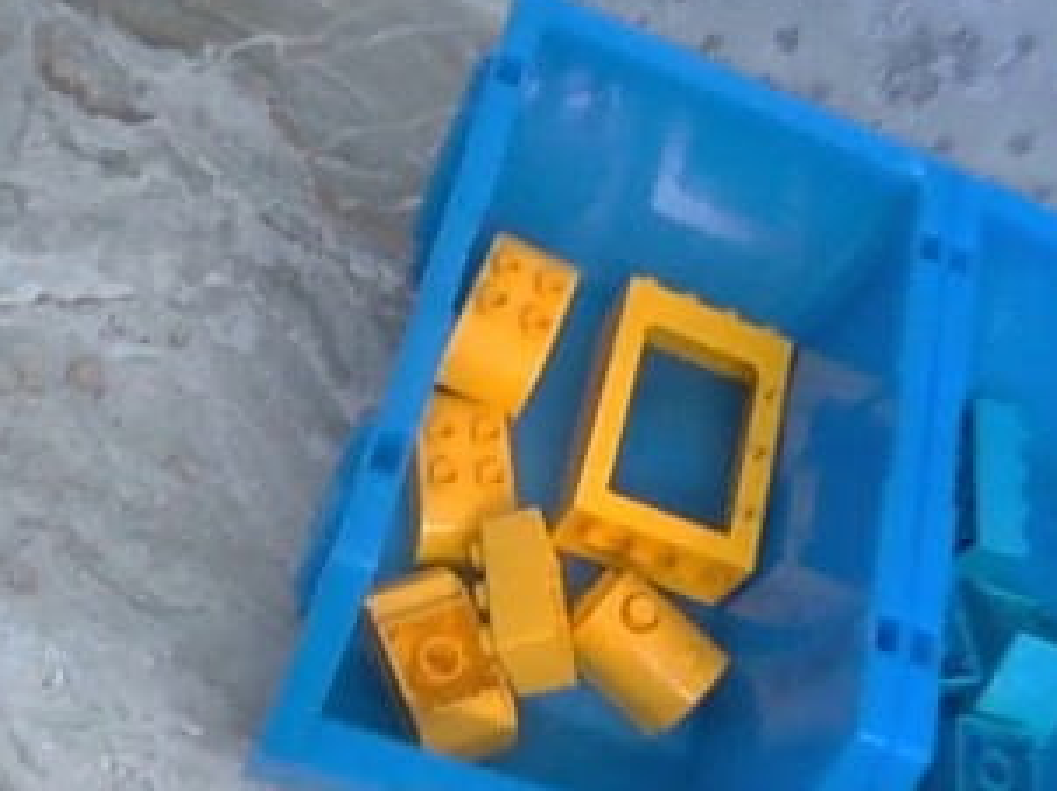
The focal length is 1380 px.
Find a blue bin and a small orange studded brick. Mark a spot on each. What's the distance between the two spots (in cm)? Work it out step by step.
Blue bin: pixel (610, 152), depth ≈ 45.1 cm
Small orange studded brick: pixel (526, 292), depth ≈ 45.8 cm
Gap across the image ≈ 5.3 cm
Depth gap = 45.8 − 45.1 = 0.7 cm
Total distance = √(gap across the image² + depth gap²) = √(5.3² + 0.7²) = 5.3 cm
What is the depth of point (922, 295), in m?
0.417
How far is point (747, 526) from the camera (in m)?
0.459
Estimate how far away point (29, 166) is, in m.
0.471
